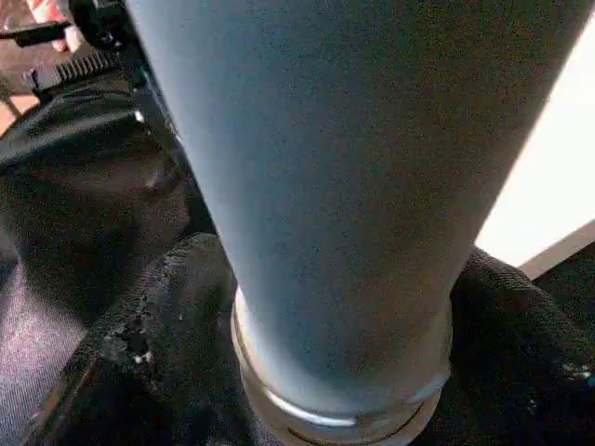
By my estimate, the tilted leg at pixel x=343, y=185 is 4.2 centimetres from the camera.
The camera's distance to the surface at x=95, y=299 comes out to 15.4 centimetres.
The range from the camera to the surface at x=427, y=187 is 4.3 centimetres.
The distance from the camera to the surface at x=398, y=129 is 3.7 centimetres.
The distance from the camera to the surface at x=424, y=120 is 3.7 centimetres.
